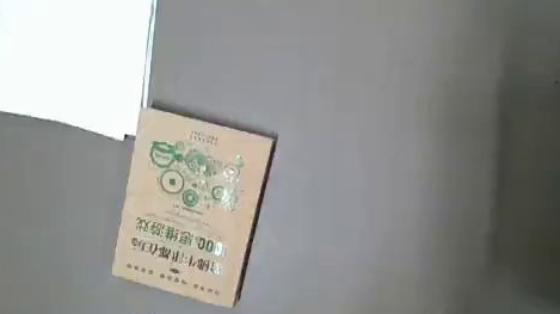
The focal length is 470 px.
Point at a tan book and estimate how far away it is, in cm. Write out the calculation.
Location: (196, 174)
Edges: (170, 290), (208, 124)
Span in pixels = √((208 − 170)² + (290 − 124)²) = 170 px
Physical span ≈ 23.1 cm
Depth = focal length × physical span / span in pixels = 470 × 23.1 / 170 = 63.9 cm
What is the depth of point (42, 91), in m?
0.60
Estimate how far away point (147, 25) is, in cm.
57.9
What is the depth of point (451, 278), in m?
0.60
